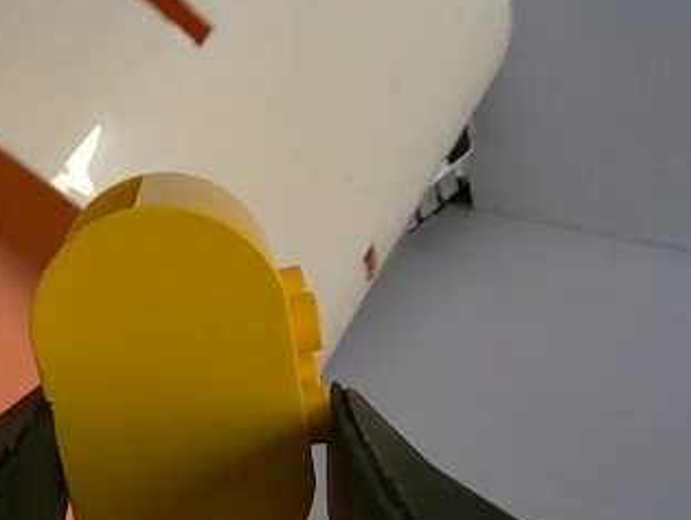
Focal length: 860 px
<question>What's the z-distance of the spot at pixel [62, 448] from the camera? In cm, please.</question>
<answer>13 cm from the camera.</answer>
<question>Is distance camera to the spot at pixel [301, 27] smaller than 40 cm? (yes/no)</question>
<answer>yes</answer>
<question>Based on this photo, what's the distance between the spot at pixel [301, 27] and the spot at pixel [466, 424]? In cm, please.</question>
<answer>My estimate is 37 cm.</answer>
